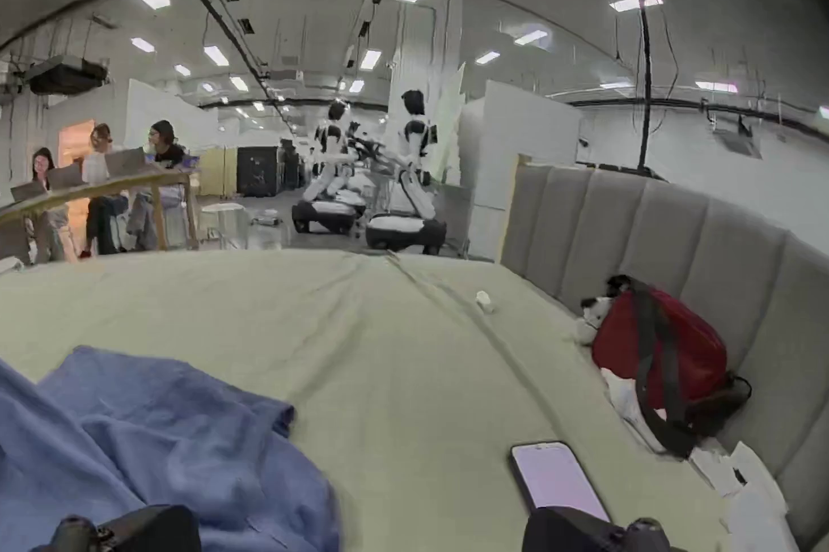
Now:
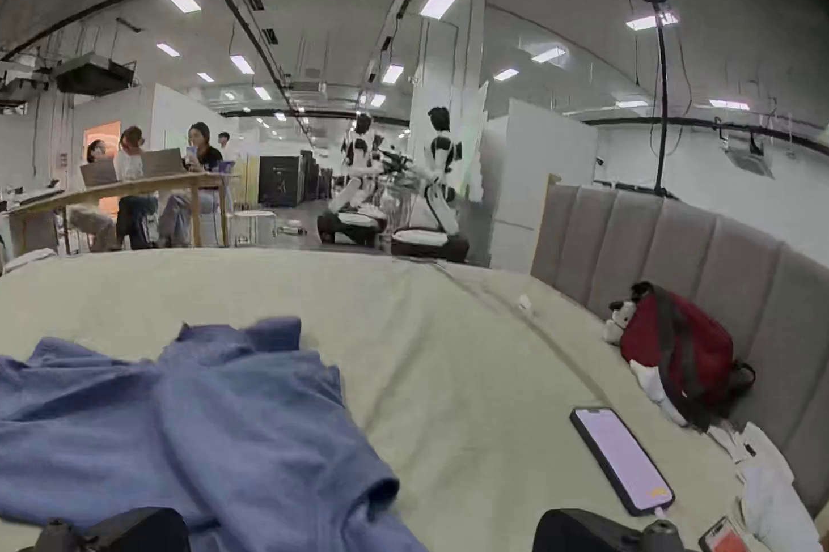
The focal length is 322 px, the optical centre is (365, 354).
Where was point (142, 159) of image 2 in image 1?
[106, 161]
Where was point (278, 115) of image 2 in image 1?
[257, 104]
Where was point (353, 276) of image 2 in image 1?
[292, 278]
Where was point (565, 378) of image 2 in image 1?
[513, 400]
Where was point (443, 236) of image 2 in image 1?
[419, 221]
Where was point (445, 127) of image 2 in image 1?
[419, 110]
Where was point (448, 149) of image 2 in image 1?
[423, 132]
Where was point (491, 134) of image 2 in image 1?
[469, 116]
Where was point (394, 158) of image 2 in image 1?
[366, 145]
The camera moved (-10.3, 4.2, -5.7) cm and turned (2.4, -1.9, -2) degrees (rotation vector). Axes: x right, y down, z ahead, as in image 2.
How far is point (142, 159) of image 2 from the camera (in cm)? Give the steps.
Same point in image 1: (106, 161)
Lens distortion: too large to triangulate
Estimated depth: about 156.0 cm
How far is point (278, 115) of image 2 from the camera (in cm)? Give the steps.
Same point in image 1: (257, 104)
Lens distortion: too large to triangulate
Estimated depth: about 637.0 cm
